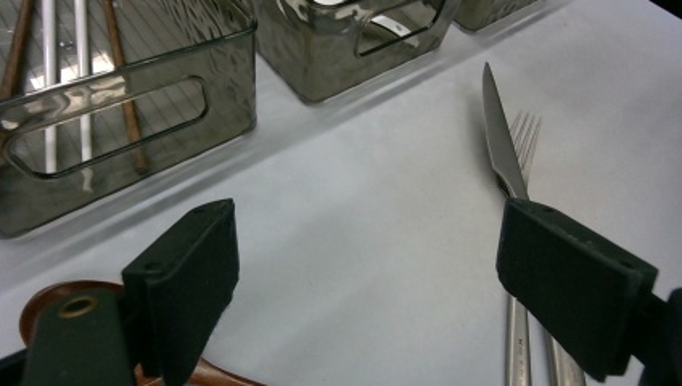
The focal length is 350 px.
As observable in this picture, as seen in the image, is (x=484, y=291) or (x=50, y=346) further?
(x=484, y=291)

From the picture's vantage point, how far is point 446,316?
19.3cm

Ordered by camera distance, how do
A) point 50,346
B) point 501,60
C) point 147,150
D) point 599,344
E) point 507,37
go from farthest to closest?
point 507,37 → point 501,60 → point 147,150 → point 599,344 → point 50,346

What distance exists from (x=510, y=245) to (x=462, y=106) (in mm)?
212

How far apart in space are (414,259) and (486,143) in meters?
0.12

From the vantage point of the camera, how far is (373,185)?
0.23 meters

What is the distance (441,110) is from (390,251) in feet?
0.43

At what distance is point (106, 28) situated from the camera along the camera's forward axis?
0.26m

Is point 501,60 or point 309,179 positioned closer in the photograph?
point 309,179

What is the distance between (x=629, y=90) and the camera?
328mm

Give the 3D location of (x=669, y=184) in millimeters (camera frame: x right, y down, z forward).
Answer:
(259, -7, 273)

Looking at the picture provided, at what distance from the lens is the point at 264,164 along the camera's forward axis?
222mm

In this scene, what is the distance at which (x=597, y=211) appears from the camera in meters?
0.25

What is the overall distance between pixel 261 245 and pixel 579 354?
0.508 ft

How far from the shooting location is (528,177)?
0.826 ft

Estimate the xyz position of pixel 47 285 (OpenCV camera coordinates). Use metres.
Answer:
(-0.142, 0.044, 0.167)

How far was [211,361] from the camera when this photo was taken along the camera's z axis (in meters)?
0.16
